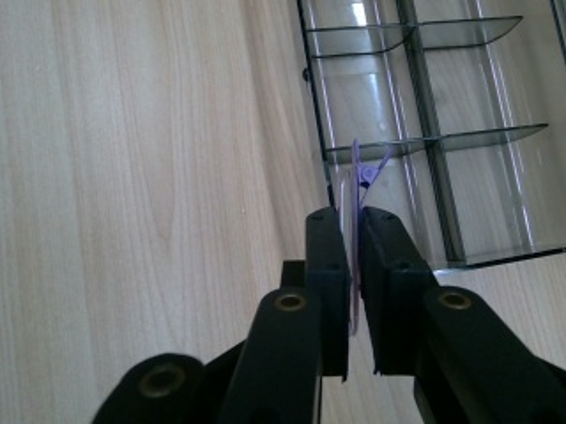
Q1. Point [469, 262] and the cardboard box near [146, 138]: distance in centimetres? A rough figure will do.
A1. not in frame

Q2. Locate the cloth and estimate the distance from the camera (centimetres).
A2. can't see any cloth

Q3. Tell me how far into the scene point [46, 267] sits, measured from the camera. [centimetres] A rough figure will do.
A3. about 19 centimetres

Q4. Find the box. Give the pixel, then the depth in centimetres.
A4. [437, 133], 20 centimetres

